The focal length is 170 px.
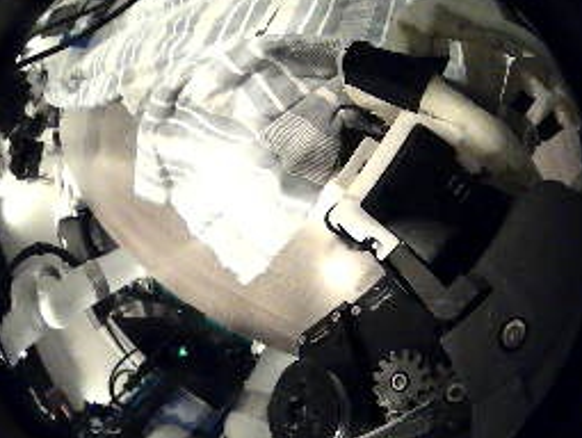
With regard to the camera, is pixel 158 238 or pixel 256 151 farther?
pixel 158 238

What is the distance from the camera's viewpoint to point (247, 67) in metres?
0.092

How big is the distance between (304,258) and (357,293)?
2.16 inches

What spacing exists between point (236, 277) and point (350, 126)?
0.167 metres

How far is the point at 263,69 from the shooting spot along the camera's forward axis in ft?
0.302

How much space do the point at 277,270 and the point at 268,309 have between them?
0.053 metres

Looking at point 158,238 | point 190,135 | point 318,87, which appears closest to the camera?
point 318,87

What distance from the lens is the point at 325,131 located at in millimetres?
95

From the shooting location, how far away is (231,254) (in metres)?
0.144

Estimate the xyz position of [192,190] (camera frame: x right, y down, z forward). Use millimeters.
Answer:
(-86, -25, 137)

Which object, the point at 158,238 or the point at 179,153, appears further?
the point at 158,238

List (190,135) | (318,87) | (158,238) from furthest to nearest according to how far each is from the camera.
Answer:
(158,238)
(190,135)
(318,87)

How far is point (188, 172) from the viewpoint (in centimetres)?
13.2

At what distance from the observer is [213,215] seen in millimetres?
138

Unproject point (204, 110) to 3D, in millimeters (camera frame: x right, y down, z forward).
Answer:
(-68, -86, 112)

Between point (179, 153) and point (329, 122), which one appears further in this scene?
point (179, 153)

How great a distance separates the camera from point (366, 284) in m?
0.132

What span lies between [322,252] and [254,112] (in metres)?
0.115

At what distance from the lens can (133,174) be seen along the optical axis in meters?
0.175

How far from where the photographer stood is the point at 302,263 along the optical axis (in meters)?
0.143

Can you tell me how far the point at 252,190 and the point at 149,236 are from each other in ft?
0.621

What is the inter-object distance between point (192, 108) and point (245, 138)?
60mm

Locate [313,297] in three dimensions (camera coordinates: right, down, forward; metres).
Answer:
(0.021, 0.072, 0.149)
